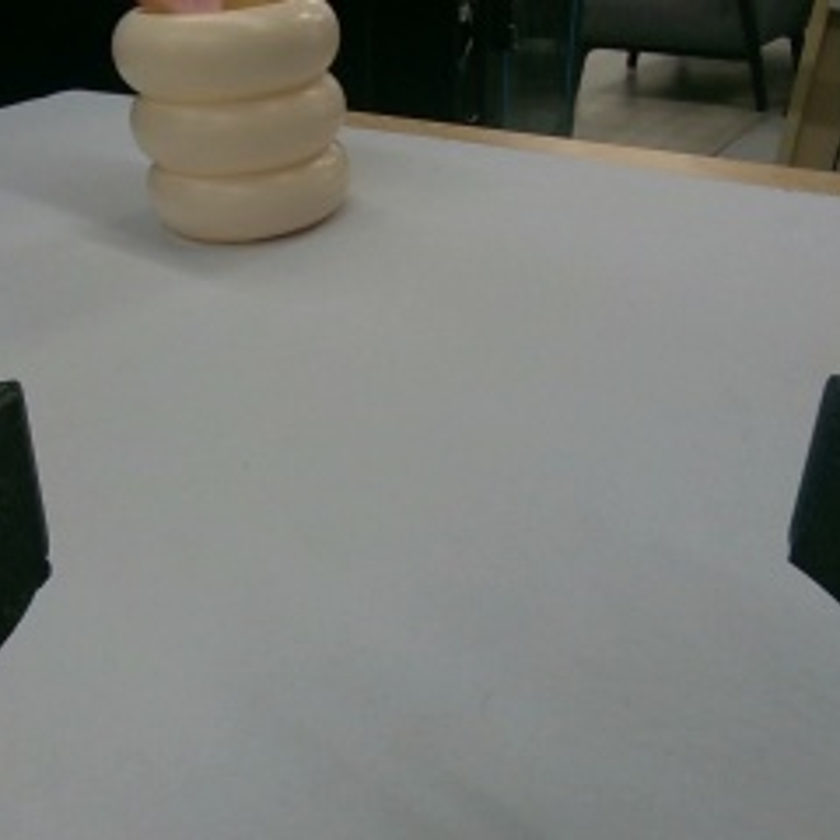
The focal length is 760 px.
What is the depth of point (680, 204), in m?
0.37
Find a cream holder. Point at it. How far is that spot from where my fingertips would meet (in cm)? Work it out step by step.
Where the fingertips would meet: pixel (422, 464), depth ≈ 11.2 cm
Cream holder: pixel (236, 110), depth ≈ 33.0 cm
Ahead = object depth - fingertip depth = 33.0 - 11.2 = 21.8 cm
Right of the fingertips ≈ -6.4 cm
Down from the fingertips ≈ -14.1 cm
Straight-line distance = √(ahead² + right² + down²) = √(21.8² + (-6.4)² + (-14.1)²) = 26.7 cm
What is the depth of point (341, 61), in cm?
142.2
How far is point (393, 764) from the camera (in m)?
0.15
